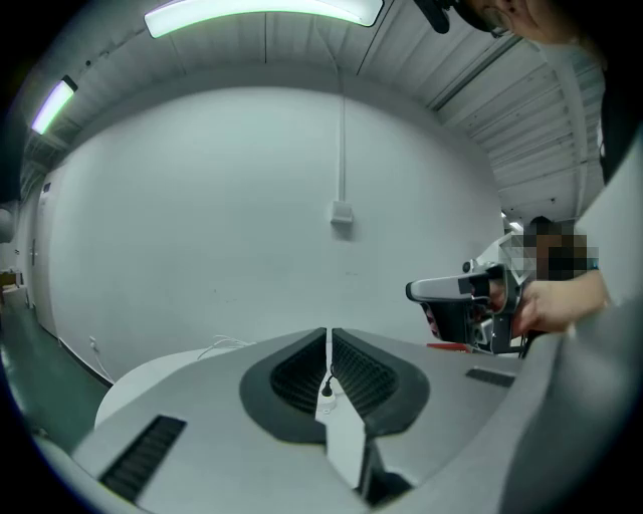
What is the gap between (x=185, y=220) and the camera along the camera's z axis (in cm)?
52.3

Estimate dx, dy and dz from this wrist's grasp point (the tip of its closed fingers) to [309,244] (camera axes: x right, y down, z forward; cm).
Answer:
(-6.3, -10.2, 52.2)

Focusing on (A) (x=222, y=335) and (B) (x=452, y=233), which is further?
(B) (x=452, y=233)

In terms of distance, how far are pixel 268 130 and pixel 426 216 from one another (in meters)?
0.980

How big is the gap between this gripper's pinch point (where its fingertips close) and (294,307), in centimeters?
54.0

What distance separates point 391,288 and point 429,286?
597mm

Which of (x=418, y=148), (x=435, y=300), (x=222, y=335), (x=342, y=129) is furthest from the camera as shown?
(x=418, y=148)

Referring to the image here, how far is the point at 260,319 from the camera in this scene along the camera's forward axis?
57.8 cm

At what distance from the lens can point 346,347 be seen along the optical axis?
0.308 ft

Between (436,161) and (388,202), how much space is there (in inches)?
25.17

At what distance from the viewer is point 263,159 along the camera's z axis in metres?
0.602

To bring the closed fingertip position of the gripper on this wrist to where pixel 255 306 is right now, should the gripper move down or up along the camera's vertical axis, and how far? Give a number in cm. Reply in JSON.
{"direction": "down", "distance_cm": 15.6}

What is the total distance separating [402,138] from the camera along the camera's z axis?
0.776 meters

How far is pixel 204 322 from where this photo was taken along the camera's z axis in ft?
1.722

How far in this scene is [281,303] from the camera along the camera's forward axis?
59.9 cm

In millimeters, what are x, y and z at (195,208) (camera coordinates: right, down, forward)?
(-560, -210, 534)

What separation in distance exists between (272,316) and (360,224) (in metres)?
0.560

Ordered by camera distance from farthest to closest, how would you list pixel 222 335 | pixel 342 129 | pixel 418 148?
pixel 418 148 → pixel 342 129 → pixel 222 335

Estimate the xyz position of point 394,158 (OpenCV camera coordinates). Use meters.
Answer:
(0.416, -0.573, 0.748)

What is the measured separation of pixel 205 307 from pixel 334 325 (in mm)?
565

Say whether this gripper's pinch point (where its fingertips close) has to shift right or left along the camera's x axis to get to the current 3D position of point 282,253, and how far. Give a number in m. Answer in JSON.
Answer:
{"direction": "left", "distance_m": 0.173}

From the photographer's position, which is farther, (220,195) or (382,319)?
(382,319)

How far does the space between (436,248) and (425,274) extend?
0.600 feet

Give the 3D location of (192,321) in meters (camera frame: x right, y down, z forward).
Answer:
(-0.573, 0.289, 0.512)

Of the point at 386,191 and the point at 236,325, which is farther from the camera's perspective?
the point at 386,191

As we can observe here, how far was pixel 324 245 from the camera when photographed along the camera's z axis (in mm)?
644

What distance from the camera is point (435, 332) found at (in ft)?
0.577
